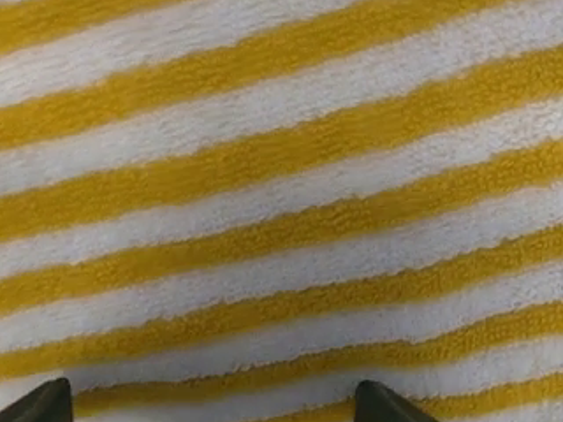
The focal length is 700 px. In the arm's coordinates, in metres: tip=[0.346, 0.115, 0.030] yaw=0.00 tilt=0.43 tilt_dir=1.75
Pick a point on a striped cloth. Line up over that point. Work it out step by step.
Striped cloth: at (217, 153)
Going straight down, the gripper lands at: (216, 372)
Gap right in the image ≈ 0.000 m
Gap up in the image ≈ 0.050 m
Image right, in the arm's axes = (cos(yaw), sin(yaw)) = (cos(0.00), sin(0.00)) = (1.000, 0.000)
Image up, in the arm's axes = (-sin(yaw), cos(yaw)) = (0.000, 1.000)
Move = gap right × image right + gap up × image up = 0.000 × (1.000, 0.000) + 0.050 × (0.000, 1.000) = (0.000, 0.050) m
New position = tip + move = (0.346, 0.115) + (0.000, 0.050) = (0.346, 0.165) m
Distance to move = √(0.000² + 0.050²) = 0.050 m
Lined up to begin with (within 0.02 m)? 0.050 ≥ 0.02, so no
